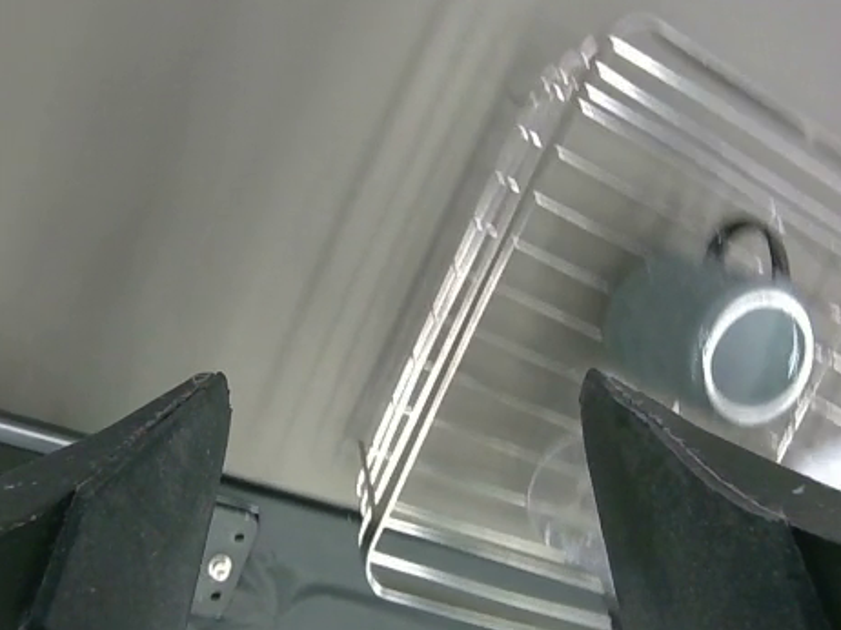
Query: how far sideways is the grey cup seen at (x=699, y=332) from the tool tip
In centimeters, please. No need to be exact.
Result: Right: 16 centimeters.
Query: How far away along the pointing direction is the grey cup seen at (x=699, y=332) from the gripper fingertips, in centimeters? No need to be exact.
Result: Approx. 15 centimeters.
